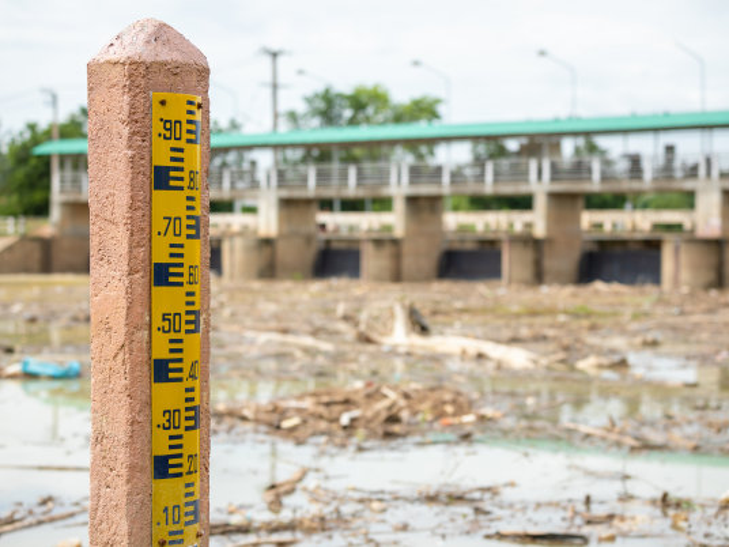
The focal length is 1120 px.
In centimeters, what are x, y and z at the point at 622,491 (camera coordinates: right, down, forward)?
(197, 167, 850)

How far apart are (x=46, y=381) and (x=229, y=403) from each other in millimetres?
3272

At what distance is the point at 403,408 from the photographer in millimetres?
11857

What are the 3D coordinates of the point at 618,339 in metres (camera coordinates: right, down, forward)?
(4.82, 1.25, 21.14)

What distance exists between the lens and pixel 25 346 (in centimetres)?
1961

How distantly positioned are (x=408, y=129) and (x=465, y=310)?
64.1ft

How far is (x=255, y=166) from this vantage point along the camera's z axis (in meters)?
48.9

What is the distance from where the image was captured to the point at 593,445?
10.5 metres

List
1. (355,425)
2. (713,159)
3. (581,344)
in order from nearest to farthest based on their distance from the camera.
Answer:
(355,425), (581,344), (713,159)

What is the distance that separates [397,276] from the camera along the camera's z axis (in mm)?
41679

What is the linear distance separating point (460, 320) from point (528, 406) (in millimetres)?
12698

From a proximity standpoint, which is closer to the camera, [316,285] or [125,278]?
[125,278]

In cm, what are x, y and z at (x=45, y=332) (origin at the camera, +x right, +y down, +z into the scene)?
(-642, 119, 2250)

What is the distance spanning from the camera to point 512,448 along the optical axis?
10.4 meters

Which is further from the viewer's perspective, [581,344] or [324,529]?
[581,344]

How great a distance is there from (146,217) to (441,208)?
134 feet

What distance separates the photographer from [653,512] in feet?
25.9

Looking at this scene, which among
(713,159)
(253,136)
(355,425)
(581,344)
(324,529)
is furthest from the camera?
(253,136)

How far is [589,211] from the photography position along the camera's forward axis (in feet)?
180

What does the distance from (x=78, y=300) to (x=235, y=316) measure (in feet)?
26.9

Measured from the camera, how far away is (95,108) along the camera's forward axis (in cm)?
311

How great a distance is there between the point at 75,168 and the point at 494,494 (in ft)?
164

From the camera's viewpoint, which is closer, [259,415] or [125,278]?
[125,278]
